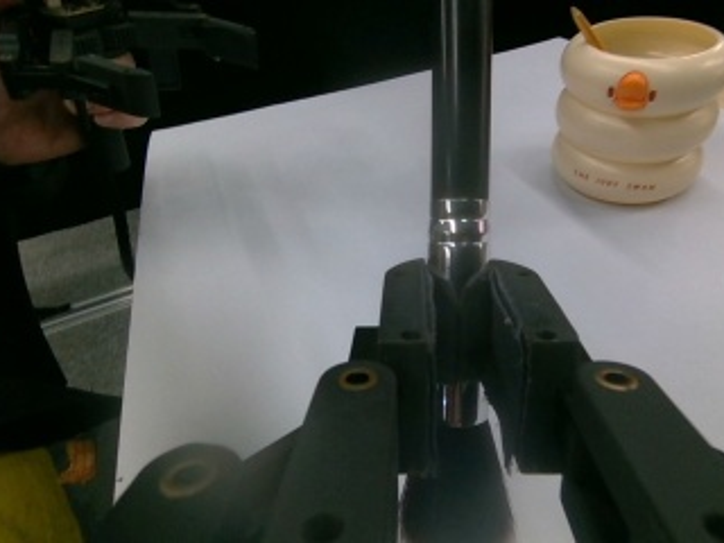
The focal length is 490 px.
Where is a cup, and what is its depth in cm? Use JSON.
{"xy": [639, 107], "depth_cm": 28.6}
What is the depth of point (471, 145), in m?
0.08
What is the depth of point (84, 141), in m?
0.34
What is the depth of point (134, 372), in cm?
27.5
